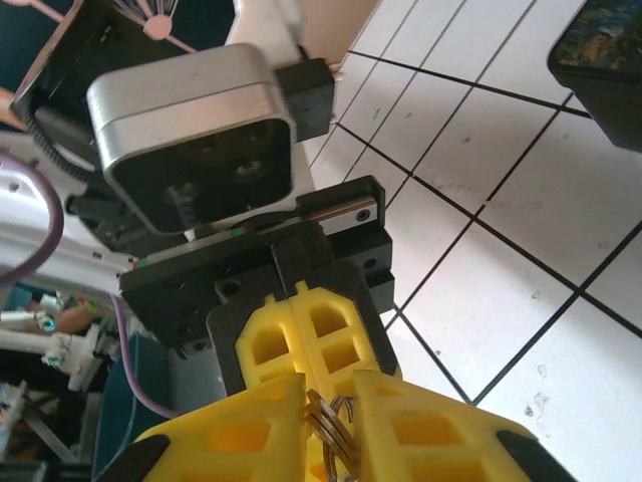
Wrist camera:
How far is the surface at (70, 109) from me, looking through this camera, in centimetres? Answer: I'd say 15.2 cm.
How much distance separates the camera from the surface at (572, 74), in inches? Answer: I'd say 7.8 in.
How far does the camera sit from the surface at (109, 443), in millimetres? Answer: 650 mm from the camera.
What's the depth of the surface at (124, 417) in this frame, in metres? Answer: The camera is 0.691 m from the surface at (124, 417).
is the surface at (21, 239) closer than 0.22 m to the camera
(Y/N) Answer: N.
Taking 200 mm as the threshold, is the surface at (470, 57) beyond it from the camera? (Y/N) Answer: Y.
